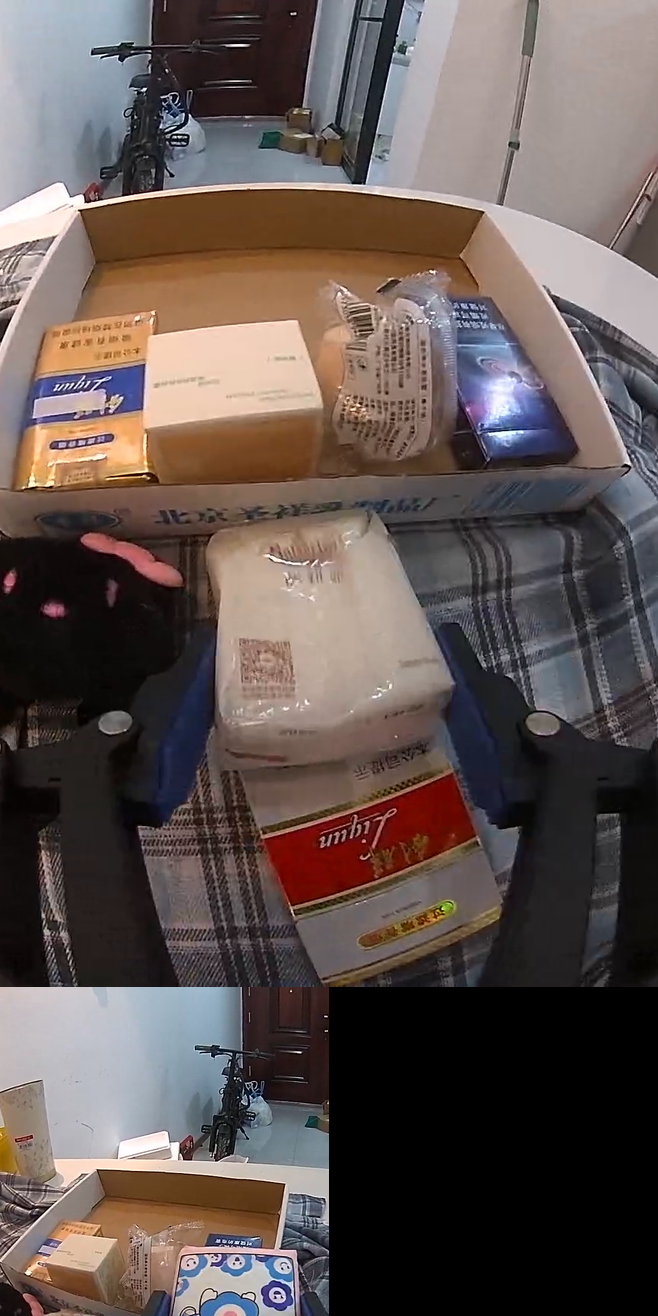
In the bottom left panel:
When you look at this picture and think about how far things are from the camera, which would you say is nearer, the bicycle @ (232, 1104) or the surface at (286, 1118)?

The bicycle @ (232, 1104)

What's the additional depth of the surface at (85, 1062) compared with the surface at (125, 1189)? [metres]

About 0.90 m

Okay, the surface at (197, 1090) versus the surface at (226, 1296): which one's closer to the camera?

The surface at (226, 1296)

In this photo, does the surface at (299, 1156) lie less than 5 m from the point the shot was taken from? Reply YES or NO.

YES

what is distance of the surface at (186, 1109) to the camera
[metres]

About 2.39 m

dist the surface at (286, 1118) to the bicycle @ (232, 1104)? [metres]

About 1.19 m

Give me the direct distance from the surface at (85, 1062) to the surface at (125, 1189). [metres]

About 1.04 m

